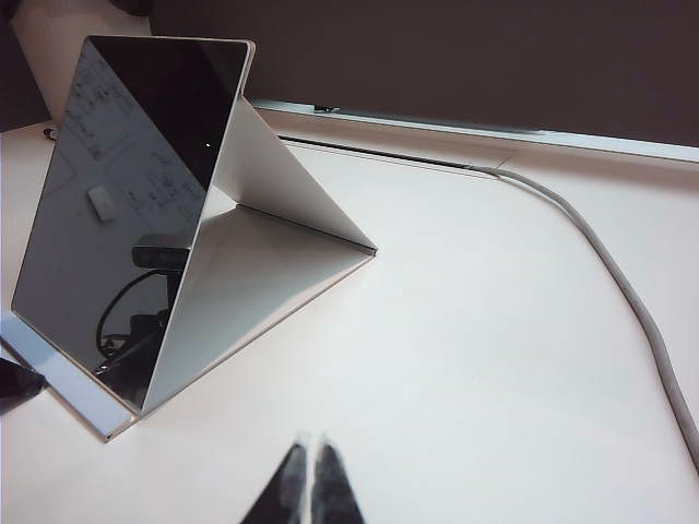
Input: Guess how far the spot at (474, 31) is from the lens. In millimeters, please. Digits only.
Output: 670
Input: Please give distance of the spot at (475, 268) from the spot at (474, 31). In millimeters, please. Digits only.
Output: 400
Input: What depth would a depth sensor at the camera report for the spot at (235, 216) in millimeters? Digits only.
Output: 541
Input: What is the distance between the camera and the spot at (257, 421) in millimeters? Digits only.
Output: 294
Input: closest to cam between the spot at (675, 254) and the spot at (445, 477)?
Output: spot at (445, 477)
Input: Which is farther from the spot the photo was taken from, the spot at (475, 268) or the spot at (416, 178)?
Output: spot at (416, 178)
Input: What is the Euclidean distance between the spot at (257, 421) and the spot at (675, 254) in millimeters? Digits only.
Output: 371
